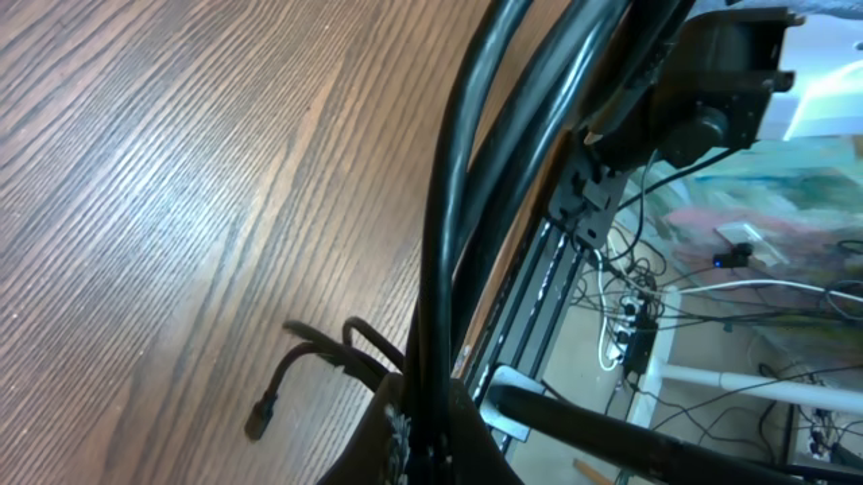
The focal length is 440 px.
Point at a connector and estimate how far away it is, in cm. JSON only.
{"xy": [262, 410], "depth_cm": 28.7}
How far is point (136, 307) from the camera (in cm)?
26.3
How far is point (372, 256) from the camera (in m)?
0.328
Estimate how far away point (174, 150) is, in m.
0.279
